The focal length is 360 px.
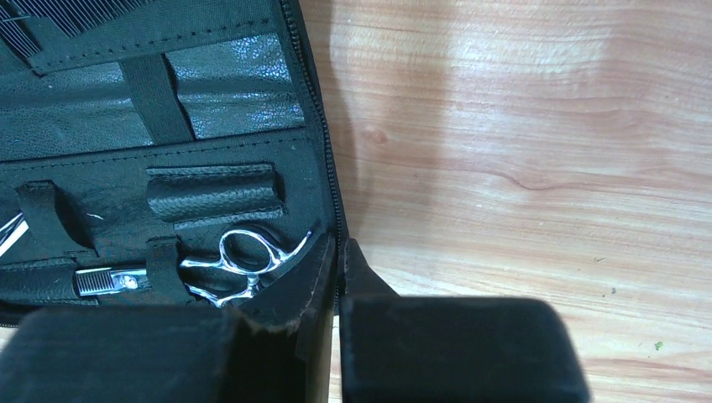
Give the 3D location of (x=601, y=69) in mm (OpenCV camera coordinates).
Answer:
(77, -40, 110)

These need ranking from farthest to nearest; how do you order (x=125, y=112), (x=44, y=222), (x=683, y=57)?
(x=44, y=222)
(x=125, y=112)
(x=683, y=57)

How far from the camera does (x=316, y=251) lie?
122 mm

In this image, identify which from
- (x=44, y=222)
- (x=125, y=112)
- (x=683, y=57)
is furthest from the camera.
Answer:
(x=44, y=222)

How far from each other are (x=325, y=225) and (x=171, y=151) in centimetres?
6.7

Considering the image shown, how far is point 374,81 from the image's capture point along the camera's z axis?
122mm

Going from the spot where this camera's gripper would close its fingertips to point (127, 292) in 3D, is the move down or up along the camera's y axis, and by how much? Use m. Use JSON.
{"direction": "down", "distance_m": 0.027}

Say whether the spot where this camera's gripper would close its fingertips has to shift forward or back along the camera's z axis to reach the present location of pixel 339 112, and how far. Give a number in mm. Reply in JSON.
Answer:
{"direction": "back", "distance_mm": 21}

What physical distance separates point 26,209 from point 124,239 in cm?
4.1

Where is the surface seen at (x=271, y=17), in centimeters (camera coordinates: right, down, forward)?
(-2.6, -5.8, 11.4)

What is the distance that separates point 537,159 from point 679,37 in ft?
0.163

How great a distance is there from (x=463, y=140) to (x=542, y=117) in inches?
1.03

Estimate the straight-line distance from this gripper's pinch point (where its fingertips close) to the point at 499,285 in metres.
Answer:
0.072

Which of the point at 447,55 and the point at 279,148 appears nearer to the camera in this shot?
the point at 447,55

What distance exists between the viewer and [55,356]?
0.101ft

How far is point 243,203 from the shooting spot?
0.471ft

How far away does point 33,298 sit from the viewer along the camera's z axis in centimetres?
18.1

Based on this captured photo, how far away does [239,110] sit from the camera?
130mm

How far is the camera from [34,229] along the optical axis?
15.9 cm

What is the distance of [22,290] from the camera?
17.9 centimetres

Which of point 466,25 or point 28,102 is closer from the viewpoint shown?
point 466,25

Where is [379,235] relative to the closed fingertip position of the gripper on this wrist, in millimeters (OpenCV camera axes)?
(17, -3, 2)

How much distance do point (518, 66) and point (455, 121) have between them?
0.025 m

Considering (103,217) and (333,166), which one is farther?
(103,217)

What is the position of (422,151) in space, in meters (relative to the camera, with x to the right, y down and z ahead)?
(0.026, -0.017, 0.131)

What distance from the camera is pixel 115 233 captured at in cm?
16.2

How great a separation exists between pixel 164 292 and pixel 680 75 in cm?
21.1
